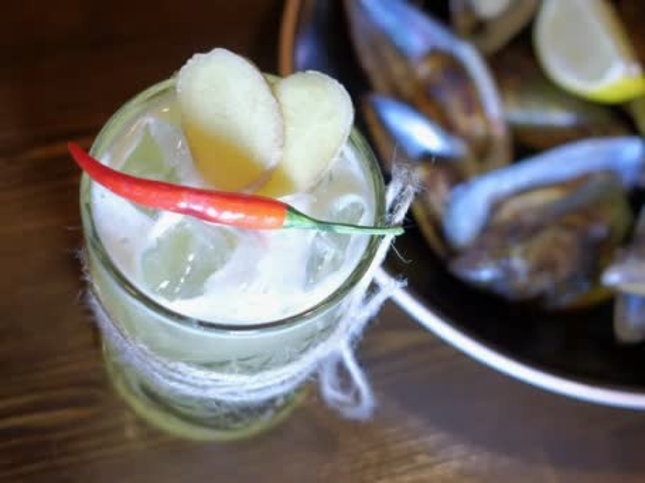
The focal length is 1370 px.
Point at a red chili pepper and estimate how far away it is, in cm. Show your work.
Pixel: (212, 202)
Endpoints: (74, 157), (399, 233)
Apparent size = sqrt((399 - 74)^2 + (233 - 157)^2) = 334 px
Actual size: about 7.5 cm
Distance = focal length * actual size / apparent size = 1370 * 7.5 / 334 = 30.8 cm
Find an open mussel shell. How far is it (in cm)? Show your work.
Pixel: (539, 175)
Endpoints: (444, 216), (644, 143)
Apparent size = sqrt((644 - 444)^2 + (216 - 143)^2) = 213 px
Actual size: about 7.6 cm
Distance = focal length * actual size / apparent size = 1370 * 7.6 / 213 = 48.9 cm
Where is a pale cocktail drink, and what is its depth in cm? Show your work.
Pixel: (217, 274)
Endpoints: (120, 110), (293, 401)
Apparent size = sqrt((293 - 120)^2 + (401 - 110)^2) = 339 px
Actual size: about 8.3 cm
Distance = focal length * actual size / apparent size = 1370 * 8.3 / 339 = 33.5 cm
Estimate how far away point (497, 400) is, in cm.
45.2
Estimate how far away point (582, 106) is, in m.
0.508
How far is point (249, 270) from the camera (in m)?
0.328
